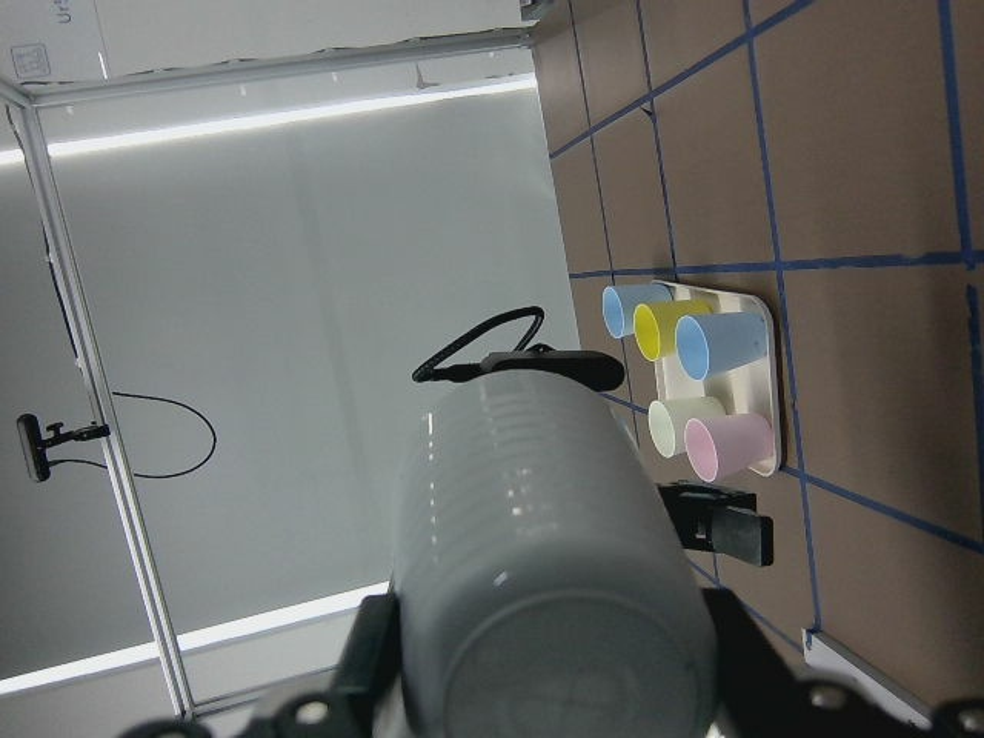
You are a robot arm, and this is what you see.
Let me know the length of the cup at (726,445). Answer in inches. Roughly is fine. Estimated 4 inches.
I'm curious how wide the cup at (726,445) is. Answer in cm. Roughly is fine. Probably around 7 centimetres.
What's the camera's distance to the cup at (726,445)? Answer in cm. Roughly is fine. The camera is 82 centimetres from the cup at (726,445).
